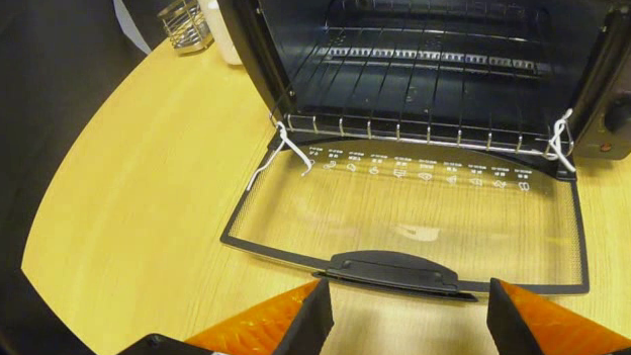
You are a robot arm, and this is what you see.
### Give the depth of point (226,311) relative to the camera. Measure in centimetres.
approx. 25.3 centimetres

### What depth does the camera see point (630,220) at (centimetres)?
approx. 17.8 centimetres

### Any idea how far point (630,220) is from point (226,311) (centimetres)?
approx. 36.2 centimetres

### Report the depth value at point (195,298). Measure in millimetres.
approx. 268 millimetres

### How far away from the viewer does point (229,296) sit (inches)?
approx. 10.3 inches

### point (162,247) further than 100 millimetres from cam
yes

